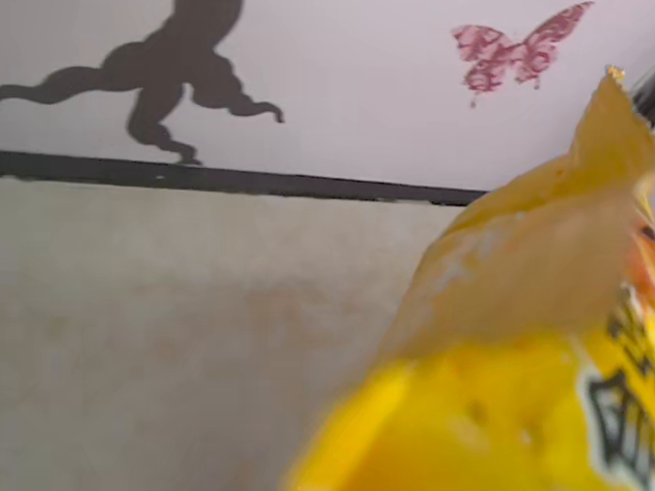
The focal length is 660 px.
Prompt: Tell me the distance from the viewpoint to point (x=641, y=21).
A: 57.6 inches B: 14.3 inches C: 7.1 inches D: 28.7 inches
Response: D: 28.7 inches

Prompt: Tell me the distance from the viewpoint to point (x=623, y=43).
A: 49.5 inches B: 18.0 inches C: 82.1 inches D: 29.8 inches
Response: D: 29.8 inches

Prompt: What's the 3D distance point (x=123, y=471) to point (x=623, y=43)?
A: 43.1 inches B: 71.5 inches C: 25.9 inches D: 15.6 inches
Response: C: 25.9 inches

